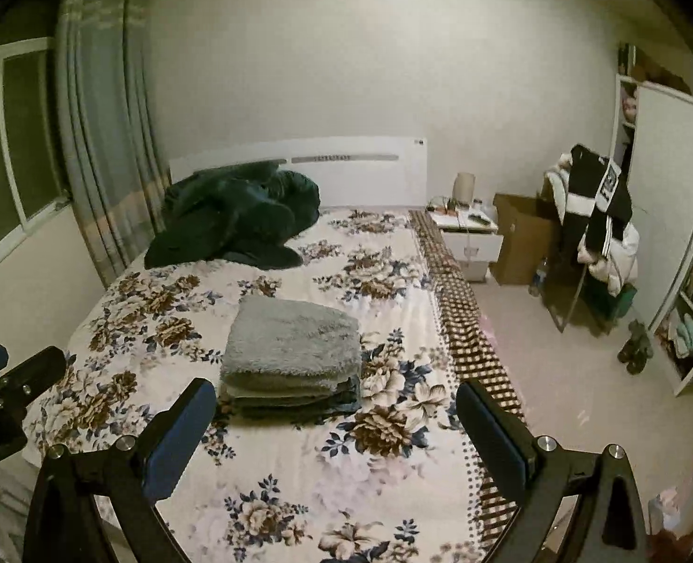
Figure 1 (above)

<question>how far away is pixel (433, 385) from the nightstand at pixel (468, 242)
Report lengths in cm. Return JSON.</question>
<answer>{"answer_cm": 114.7}</answer>
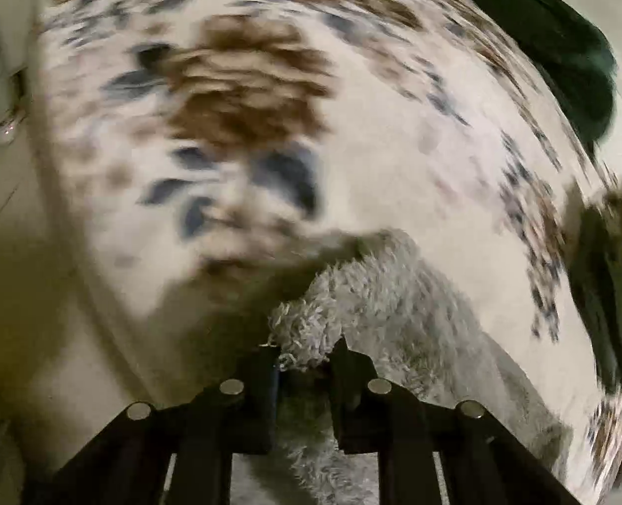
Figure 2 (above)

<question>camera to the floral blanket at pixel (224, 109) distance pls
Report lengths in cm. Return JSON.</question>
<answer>{"answer_cm": 22.5}</answer>
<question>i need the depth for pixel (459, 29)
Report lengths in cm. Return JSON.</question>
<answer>{"answer_cm": 48.3}</answer>
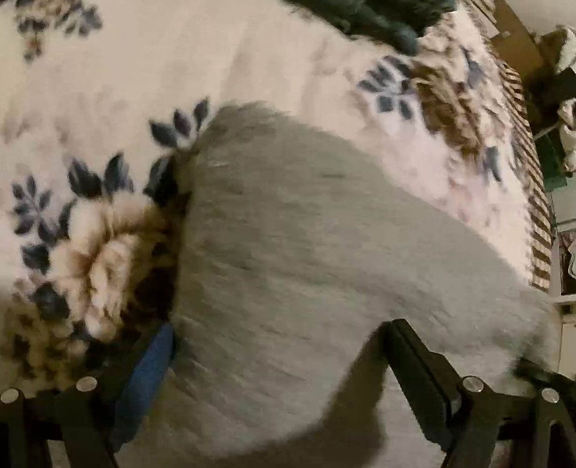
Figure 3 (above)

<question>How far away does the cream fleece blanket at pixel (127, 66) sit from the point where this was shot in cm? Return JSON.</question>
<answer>{"answer_cm": 15.8}</answer>
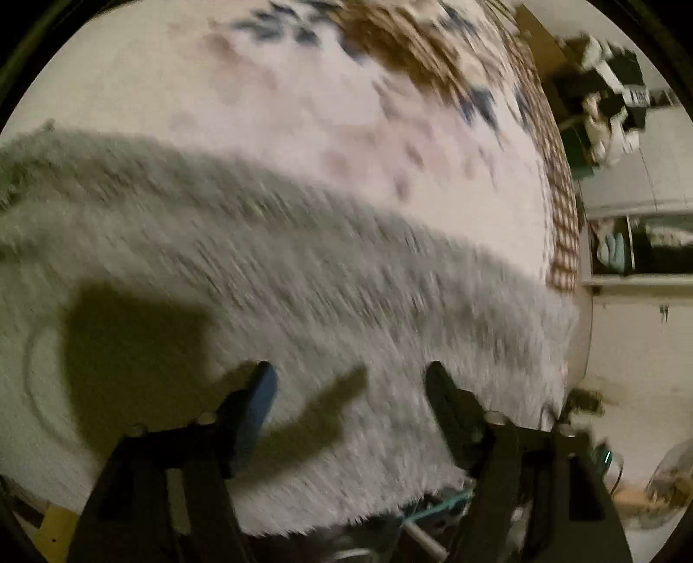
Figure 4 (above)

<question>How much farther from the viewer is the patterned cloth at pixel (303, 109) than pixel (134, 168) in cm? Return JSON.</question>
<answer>{"answer_cm": 3.2}</answer>
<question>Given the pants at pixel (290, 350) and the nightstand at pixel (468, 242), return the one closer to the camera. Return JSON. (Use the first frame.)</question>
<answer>{"answer": "pants"}</answer>
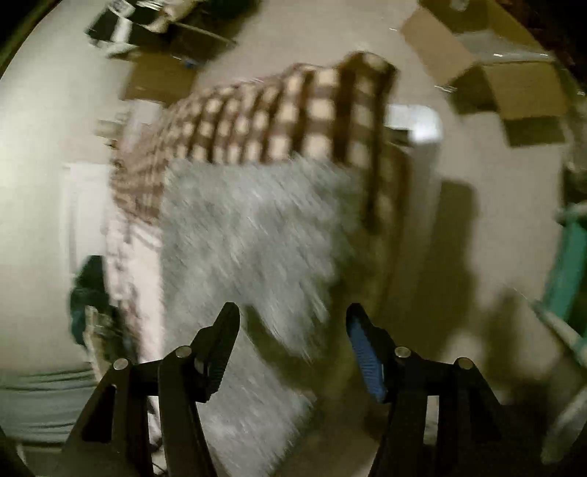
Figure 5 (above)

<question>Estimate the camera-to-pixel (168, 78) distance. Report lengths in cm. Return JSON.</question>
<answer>{"answer_cm": 127.2}</answer>
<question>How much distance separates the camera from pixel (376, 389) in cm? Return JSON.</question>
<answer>{"answer_cm": 6.7}</answer>
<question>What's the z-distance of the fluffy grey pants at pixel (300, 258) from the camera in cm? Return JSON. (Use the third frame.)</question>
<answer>{"answer_cm": 11.2}</answer>
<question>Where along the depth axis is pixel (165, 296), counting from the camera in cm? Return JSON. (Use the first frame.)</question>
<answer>{"answer_cm": 102.7}</answer>
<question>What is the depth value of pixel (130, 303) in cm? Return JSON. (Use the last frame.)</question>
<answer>{"answer_cm": 52.6}</answer>
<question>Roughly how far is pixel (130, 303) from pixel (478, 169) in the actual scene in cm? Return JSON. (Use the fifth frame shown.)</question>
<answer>{"answer_cm": 79.3}</answer>
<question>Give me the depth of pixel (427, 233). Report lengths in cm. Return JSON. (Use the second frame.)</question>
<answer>{"answer_cm": 24.1}</answer>
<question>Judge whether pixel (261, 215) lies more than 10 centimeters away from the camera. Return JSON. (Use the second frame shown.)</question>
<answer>{"answer": true}</answer>
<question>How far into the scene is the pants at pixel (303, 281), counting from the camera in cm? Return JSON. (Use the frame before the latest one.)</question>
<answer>{"answer_cm": 14.0}</answer>
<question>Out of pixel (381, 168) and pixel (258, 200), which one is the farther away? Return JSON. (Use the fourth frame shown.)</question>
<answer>{"answer": "pixel (381, 168)"}</answer>
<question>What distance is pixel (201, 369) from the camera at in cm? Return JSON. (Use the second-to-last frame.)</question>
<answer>{"answer_cm": 12.3}</answer>
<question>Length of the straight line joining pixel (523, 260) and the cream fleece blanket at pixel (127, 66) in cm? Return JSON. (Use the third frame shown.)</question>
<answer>{"answer_cm": 51.7}</answer>
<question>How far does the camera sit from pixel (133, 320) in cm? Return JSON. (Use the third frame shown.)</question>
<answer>{"answer_cm": 16.5}</answer>
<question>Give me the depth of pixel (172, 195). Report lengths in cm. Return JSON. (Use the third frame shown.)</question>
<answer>{"answer_cm": 17.8}</answer>
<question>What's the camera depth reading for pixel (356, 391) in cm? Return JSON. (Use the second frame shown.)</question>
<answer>{"answer_cm": 8.6}</answer>
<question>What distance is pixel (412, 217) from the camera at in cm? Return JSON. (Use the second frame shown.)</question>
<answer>{"answer_cm": 24.3}</answer>
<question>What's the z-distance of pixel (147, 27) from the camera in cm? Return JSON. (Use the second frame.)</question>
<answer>{"answer_cm": 22.8}</answer>
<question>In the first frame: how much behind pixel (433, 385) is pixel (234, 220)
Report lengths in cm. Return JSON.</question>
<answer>{"answer_cm": 47.0}</answer>
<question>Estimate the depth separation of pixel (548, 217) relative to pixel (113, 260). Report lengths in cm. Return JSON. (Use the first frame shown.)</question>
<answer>{"answer_cm": 46.1}</answer>
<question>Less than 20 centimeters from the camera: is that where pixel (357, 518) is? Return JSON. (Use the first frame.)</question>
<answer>{"answer": false}</answer>
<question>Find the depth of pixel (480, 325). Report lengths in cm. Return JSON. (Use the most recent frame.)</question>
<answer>{"answer_cm": 14.4}</answer>
